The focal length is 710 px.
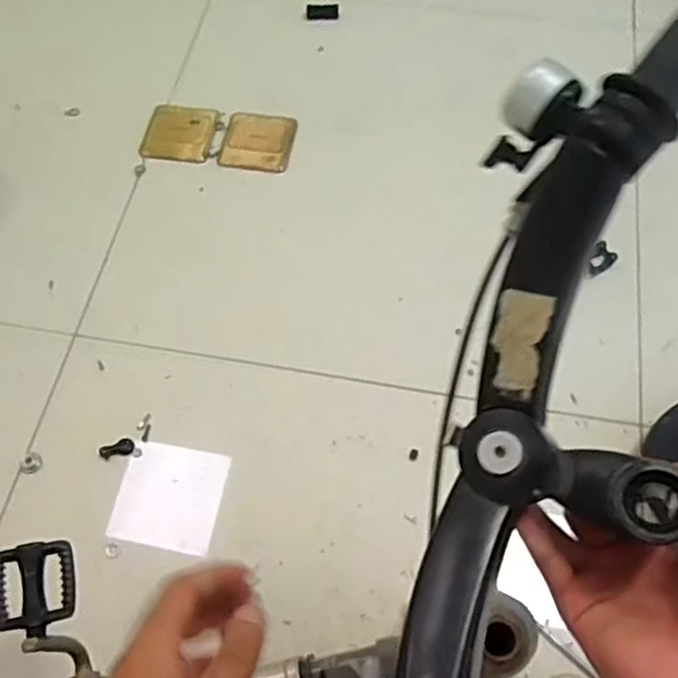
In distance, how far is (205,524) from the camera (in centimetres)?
88.6

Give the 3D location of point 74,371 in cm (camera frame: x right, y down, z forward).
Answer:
(-37.5, 4.5, 99.1)

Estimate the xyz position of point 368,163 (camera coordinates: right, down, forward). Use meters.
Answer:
(0.047, -0.283, 1.158)

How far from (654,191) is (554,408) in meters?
0.388

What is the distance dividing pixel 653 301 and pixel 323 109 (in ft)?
2.039

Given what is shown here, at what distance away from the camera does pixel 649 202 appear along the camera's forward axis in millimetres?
1089

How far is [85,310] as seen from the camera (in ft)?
3.432

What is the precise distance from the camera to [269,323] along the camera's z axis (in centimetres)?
104.7

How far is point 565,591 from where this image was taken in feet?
1.168

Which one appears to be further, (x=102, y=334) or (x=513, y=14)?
(x=513, y=14)

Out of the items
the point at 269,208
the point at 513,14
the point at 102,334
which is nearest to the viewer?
the point at 102,334

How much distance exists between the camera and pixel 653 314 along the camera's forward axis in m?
1.024

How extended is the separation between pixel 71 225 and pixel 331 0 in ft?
2.138

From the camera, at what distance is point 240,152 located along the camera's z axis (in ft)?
3.900

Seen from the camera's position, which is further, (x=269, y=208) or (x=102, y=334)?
(x=269, y=208)

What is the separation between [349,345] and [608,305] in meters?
0.381

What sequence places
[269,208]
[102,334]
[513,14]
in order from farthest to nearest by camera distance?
[513,14] → [269,208] → [102,334]

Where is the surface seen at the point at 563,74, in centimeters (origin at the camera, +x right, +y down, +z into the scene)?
(10.1, -11.9, 32.5)

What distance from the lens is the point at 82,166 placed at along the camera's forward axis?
3.905ft

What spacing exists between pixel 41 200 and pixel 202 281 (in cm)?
32.1

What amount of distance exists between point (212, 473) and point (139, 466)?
0.315 feet

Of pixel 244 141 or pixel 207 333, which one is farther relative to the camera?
pixel 244 141

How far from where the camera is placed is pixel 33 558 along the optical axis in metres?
0.637
